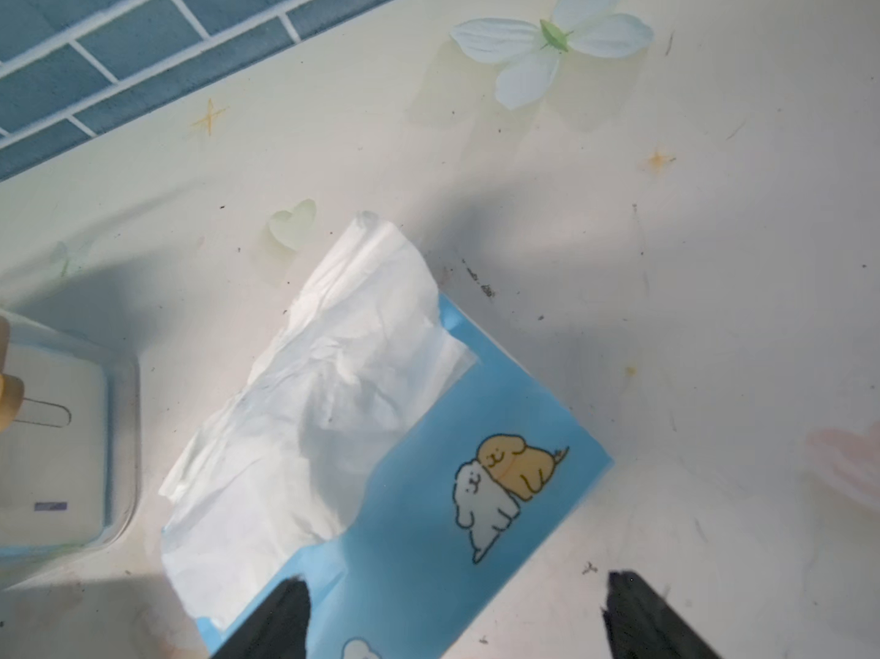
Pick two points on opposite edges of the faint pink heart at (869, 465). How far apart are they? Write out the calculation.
True size ≈ 2.9 cm
Edge pixels: (865, 507), (874, 422)
Size in the image = sqrt((874 - 865)^2 + (507 - 422)^2) = 85 px
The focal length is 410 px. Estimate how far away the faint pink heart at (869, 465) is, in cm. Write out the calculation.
Distance from the camera = focal length * true size / size in the image = 410 * 2.9 / 85 = 14.0 cm
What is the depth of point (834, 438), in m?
0.154
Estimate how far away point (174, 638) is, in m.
0.204
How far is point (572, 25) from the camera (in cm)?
25.1
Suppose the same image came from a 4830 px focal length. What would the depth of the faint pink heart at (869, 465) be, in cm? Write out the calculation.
Distance from the camera = focal length * true size / size in the image = 4830 * 2.9 / 85 = 164.8 cm
